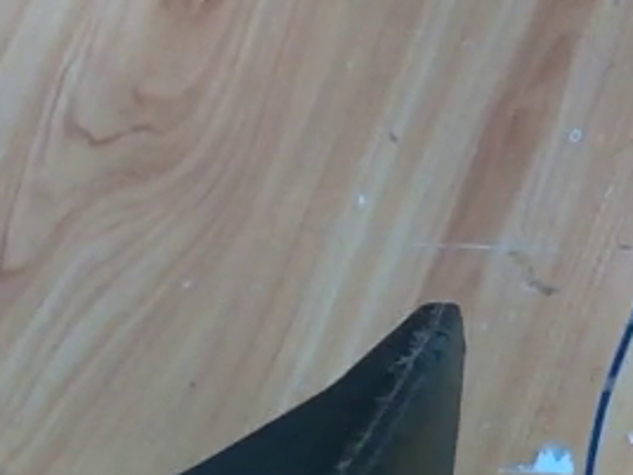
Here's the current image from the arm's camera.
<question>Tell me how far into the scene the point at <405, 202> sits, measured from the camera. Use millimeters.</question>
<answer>261 millimeters.</answer>
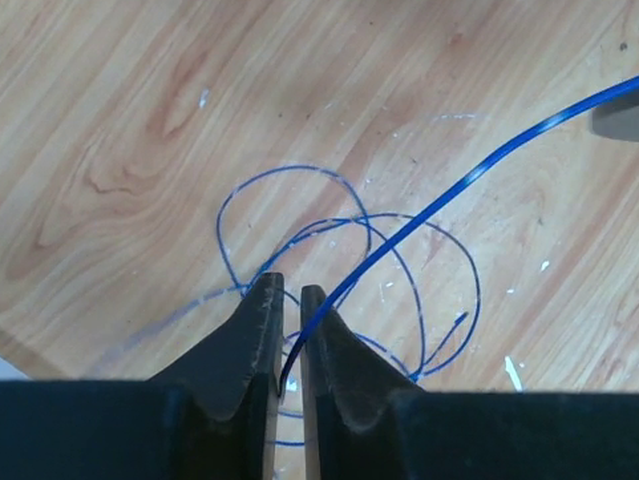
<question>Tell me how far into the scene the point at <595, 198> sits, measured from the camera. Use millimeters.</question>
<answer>350 millimeters.</answer>
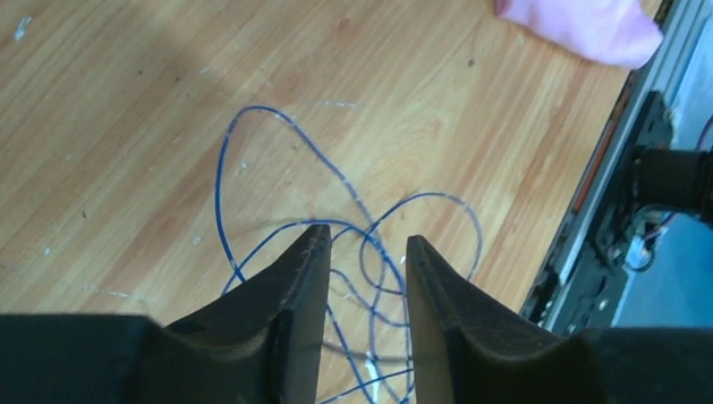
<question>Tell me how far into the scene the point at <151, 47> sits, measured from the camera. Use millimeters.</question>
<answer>199 millimeters.</answer>
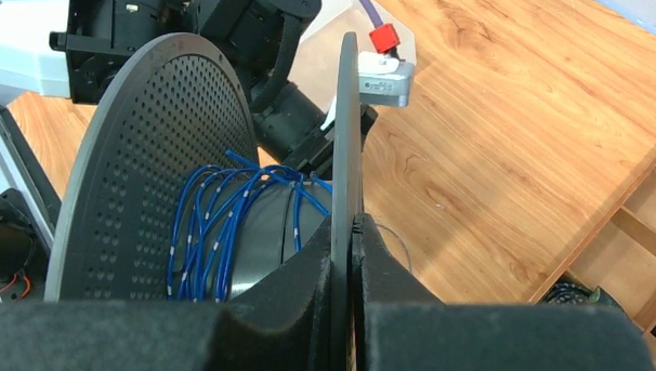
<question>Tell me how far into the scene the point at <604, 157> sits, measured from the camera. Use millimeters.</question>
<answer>502 millimeters.</answer>
